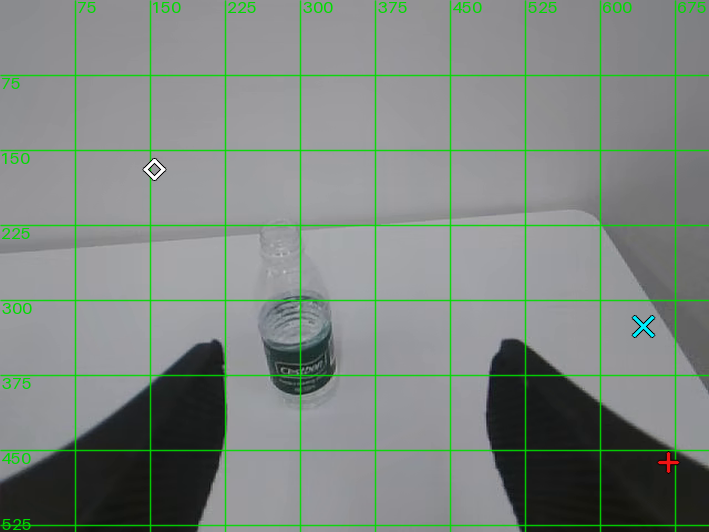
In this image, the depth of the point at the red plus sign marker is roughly 0.072 m.
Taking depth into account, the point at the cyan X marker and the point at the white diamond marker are 0.549 m apart.
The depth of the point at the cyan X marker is 0.528 m.
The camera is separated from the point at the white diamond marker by 0.636 m.
